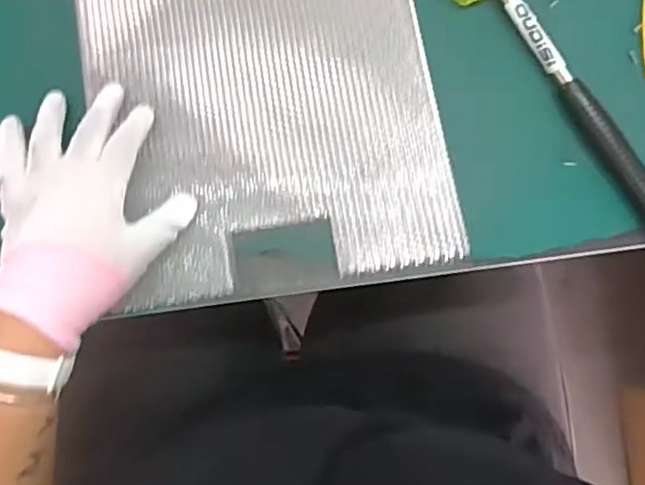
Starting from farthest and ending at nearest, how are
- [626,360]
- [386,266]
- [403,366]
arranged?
[626,360], [403,366], [386,266]

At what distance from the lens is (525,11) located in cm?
46.4

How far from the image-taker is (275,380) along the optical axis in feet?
1.957

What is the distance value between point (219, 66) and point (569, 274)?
3.087 feet

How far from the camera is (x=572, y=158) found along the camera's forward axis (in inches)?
19.05

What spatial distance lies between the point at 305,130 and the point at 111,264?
17.2 centimetres

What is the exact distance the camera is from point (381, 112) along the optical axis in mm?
472

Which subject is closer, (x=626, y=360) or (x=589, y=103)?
(x=589, y=103)

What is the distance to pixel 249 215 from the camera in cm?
46.1

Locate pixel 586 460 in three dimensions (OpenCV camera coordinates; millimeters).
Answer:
(452, 365, 1224)

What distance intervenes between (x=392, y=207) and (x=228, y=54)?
0.558ft

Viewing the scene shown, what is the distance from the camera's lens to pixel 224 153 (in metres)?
0.469

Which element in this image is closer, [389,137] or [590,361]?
[389,137]

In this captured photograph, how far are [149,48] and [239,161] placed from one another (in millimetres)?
112

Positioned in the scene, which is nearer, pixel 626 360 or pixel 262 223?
pixel 262 223

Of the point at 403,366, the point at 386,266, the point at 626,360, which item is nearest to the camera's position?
the point at 386,266

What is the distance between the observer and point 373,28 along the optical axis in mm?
476

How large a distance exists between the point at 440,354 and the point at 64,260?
332 millimetres

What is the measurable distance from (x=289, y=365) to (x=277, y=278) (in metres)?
0.161

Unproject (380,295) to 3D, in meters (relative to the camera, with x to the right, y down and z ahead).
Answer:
(0.054, 0.047, 0.641)

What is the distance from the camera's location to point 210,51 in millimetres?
477

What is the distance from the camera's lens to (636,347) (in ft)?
3.773

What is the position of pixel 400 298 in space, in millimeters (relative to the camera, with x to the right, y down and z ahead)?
(71, 49, 626)
